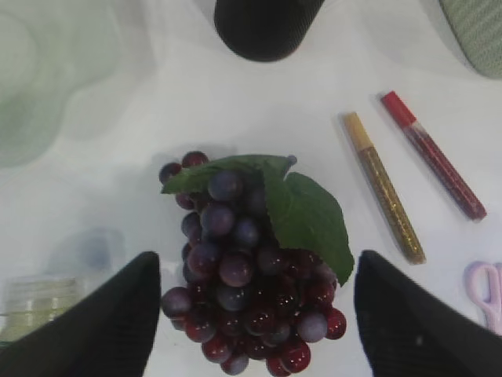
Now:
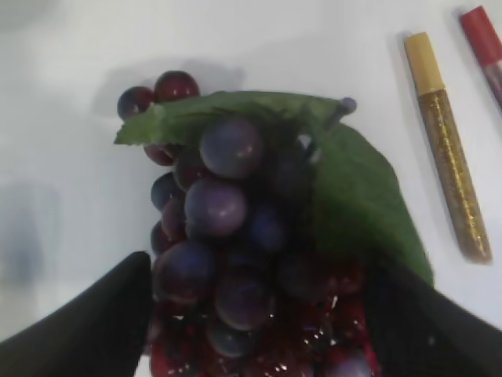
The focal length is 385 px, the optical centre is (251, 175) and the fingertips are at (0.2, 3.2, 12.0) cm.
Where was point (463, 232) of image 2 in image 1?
[402, 242]
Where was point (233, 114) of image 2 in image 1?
[225, 169]
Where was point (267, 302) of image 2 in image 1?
[249, 270]
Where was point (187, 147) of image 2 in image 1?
[202, 192]
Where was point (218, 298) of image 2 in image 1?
[221, 269]
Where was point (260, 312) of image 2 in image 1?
[246, 275]
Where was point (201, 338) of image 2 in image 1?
[215, 307]
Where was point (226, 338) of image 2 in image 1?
[228, 298]
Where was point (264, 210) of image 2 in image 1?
[246, 220]
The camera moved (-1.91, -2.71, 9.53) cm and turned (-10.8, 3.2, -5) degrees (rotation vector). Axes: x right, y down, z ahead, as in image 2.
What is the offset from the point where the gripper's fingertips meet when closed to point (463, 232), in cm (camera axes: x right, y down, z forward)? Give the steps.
Match in image 1: (402, 242)
Lens distortion: small
Without the rotation = (402, 242) rotated by (10.8, -3.2, 5) degrees = (372, 180)
Shift in x = 372 - 463 = -91 px
Pixels from centre = 372 - 251 = 121 px
Depth = (focal length × move right - pixels from centre × move ahead) / shift = (385 × (-1.91) - 121 × 9.53) / (-91) = (-735.35 - 1153.13) / (-91) = -1888.48 / (-91) = 20.8 cm
Right of the camera = (x - centre x) × depth / focal length = (463 - 251) × 20.8 / 385 = 11.5 cm
Down from the camera = (y - centre y) × depth / focal length = (232 - 175) × 20.8 / 385 = 3.1 cm
From the fingertips = (right, down, depth) - fingertips = (11.5, 3.1, 20.8) - (0.2, 3.2, 12.0) = (11.3, -0.1, 8.8) cm
If I closed now, would that point be between the fingertips? no
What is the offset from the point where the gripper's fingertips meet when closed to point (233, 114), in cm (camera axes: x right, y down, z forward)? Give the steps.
Match in image 1: (225, 169)
Lens distortion: small
Without the rotation = (225, 169) rotated by (10.8, -3.2, 5) degrees = (206, 92)
Shift in x = 206 - 233 = -27 px
Pixels from centre = 206 - 251 = -45 px
Depth = (focal length × move right - pixels from centre × move ahead) / shift = (385 × (-1.91) - (-45) × 9.53) / (-27) = (-735.35 - (-428.85)) / (-27) = -306.5 / (-27) = 11.4 cm
Right of the camera = (x - centre x) × depth / focal length = (233 - 251) × 11.4 / 385 = -0.5 cm
Down from the camera = (y - centre y) × depth / focal length = (114 - 175) × 11.4 / 385 = -1.8 cm
From the fingertips = (right, down, depth) - fingertips = (-0.5, -1.8, 11.4) - (0.2, 3.2, 12.0) = (-0.7, -5.0, -0.6) cm
If I closed now, would that point be between the fingertips? no
